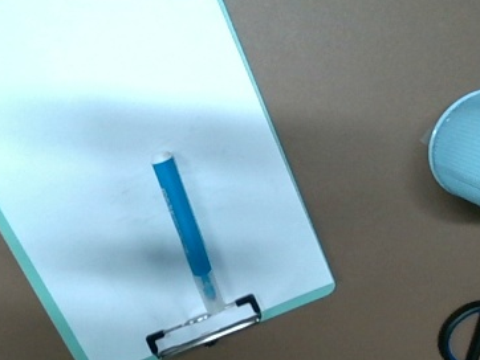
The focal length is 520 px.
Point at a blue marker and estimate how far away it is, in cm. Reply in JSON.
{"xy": [166, 171], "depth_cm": 37.0}
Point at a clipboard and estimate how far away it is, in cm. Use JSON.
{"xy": [98, 61], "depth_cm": 36.2}
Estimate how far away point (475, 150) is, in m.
0.316
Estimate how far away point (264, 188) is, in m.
0.386
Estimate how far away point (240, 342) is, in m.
0.428
